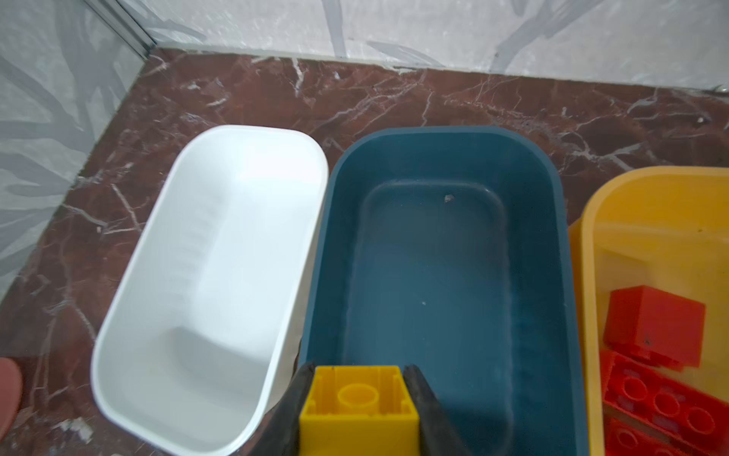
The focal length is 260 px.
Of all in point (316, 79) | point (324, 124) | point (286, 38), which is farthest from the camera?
point (286, 38)

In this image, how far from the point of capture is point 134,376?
0.22 metres

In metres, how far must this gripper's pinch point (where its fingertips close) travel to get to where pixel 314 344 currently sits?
0.10

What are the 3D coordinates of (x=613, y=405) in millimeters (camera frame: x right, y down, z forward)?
(166, 105, 164)

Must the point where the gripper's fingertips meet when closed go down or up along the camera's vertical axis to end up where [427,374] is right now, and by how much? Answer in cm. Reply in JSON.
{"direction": "down", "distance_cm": 6.0}

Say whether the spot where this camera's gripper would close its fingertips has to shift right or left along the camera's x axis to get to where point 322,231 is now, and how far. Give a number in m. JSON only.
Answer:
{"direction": "left", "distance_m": 0.024}

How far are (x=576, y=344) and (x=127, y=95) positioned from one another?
2.034ft

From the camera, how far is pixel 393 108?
29.7cm

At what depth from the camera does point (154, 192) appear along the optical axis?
1.114 ft

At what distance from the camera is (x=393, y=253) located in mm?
243

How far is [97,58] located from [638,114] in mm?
740

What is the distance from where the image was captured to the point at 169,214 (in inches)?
9.90

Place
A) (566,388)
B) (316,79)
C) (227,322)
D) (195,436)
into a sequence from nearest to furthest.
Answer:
1. (566,388)
2. (195,436)
3. (227,322)
4. (316,79)

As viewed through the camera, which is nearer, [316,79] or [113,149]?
[316,79]

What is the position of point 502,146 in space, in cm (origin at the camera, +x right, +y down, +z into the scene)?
(11.4, -6.0, 19.7)

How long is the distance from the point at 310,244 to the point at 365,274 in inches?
2.77

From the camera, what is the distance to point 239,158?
0.28 metres

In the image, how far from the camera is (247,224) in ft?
0.95

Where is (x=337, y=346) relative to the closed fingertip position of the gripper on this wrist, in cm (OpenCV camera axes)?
(-1.4, 4.4, 12.8)

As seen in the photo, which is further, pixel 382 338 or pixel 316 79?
pixel 316 79

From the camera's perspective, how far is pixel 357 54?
349mm

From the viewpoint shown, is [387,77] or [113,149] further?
[113,149]

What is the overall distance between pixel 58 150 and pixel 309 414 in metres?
0.60

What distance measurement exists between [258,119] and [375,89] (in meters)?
0.15

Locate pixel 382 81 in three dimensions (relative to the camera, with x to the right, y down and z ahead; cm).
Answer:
(3.3, -16.9, 31.3)

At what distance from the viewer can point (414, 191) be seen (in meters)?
0.26

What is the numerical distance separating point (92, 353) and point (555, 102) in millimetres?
558
